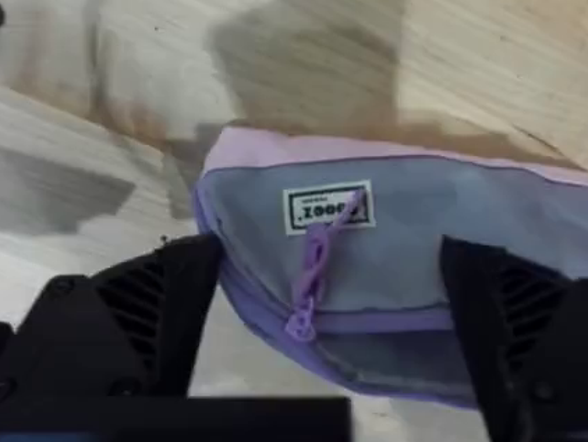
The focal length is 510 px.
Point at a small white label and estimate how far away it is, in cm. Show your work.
Location: (314, 204)
Edges: (285, 212), (372, 203)
Size in pixels = √((372 - 285)² + (212 - 203)²) = 87 px
Physical size ≈ 3.8 cm
Depth = focal length × physical size / size in pixels = 510 × 3.8 / 87 = 22.3 cm
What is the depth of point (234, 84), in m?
0.248
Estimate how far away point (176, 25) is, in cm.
23.4
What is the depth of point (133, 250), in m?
0.283
